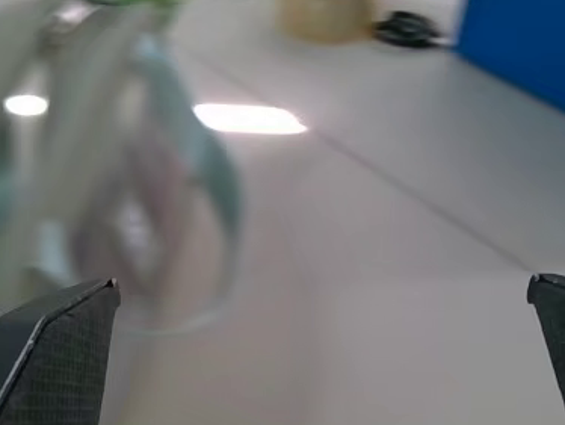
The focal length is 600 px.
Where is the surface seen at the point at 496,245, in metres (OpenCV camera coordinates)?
(0.137, 0.022, 0.387)

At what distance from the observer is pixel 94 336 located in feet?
0.287

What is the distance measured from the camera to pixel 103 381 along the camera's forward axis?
0.093 meters

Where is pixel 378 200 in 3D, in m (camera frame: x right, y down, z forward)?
(0.067, -0.008, 0.422)

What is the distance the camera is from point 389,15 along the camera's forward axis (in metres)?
0.629

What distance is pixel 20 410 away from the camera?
2.44 inches

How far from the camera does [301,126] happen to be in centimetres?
49.5

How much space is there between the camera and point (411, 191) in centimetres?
43.2

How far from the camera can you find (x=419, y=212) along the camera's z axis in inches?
16.28

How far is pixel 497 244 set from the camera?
1.273 feet

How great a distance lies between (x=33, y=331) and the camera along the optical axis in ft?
0.231
